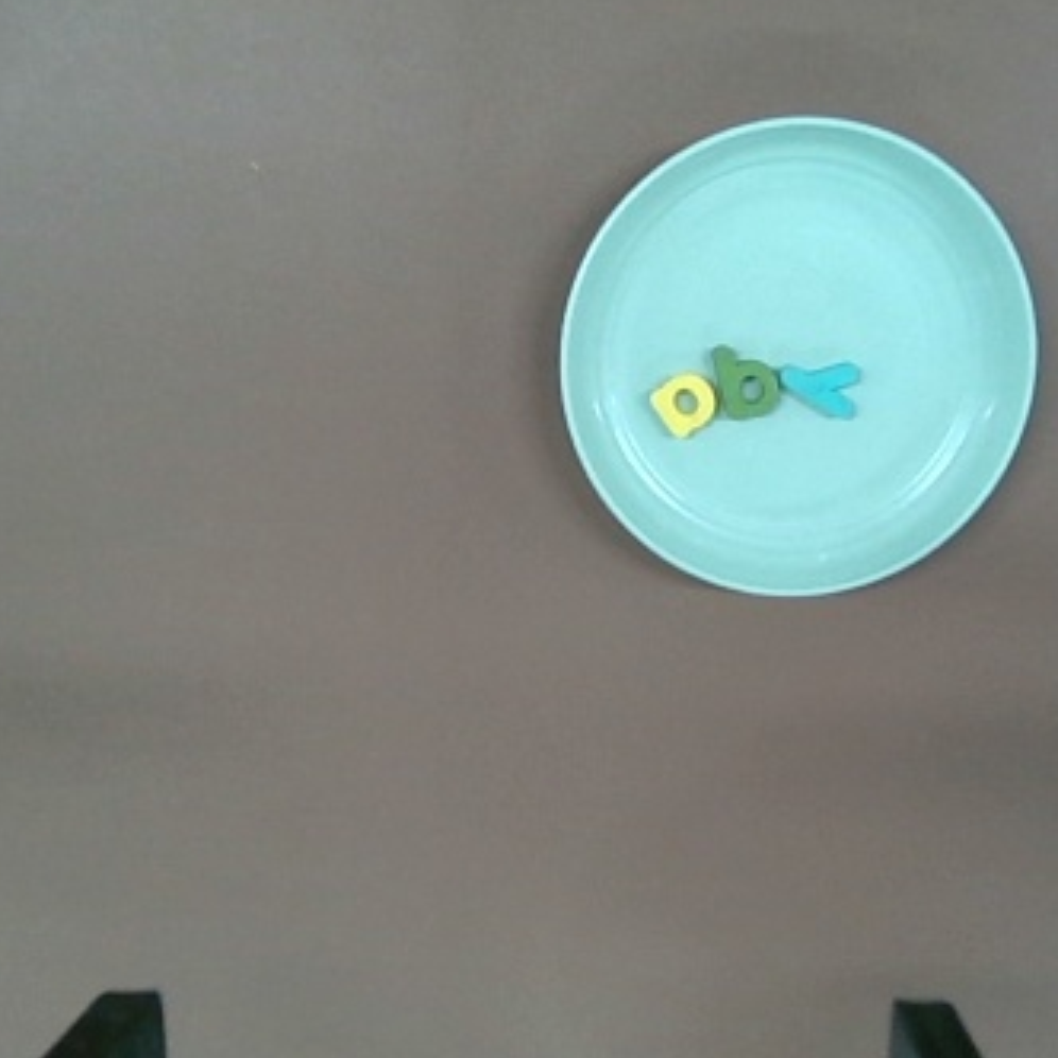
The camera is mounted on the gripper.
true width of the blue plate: 19.7 cm
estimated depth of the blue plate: 52.2 cm
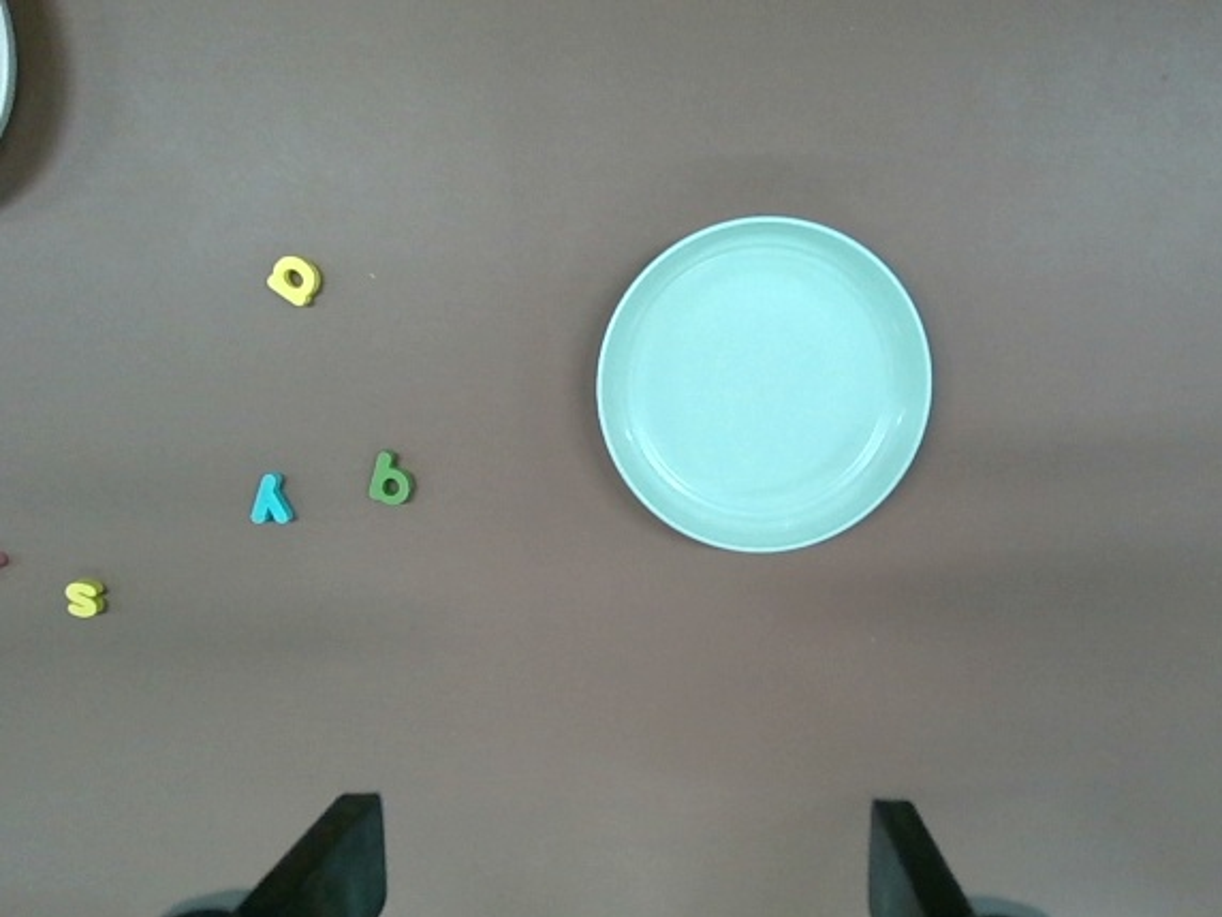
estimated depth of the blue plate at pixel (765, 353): 50.5 cm
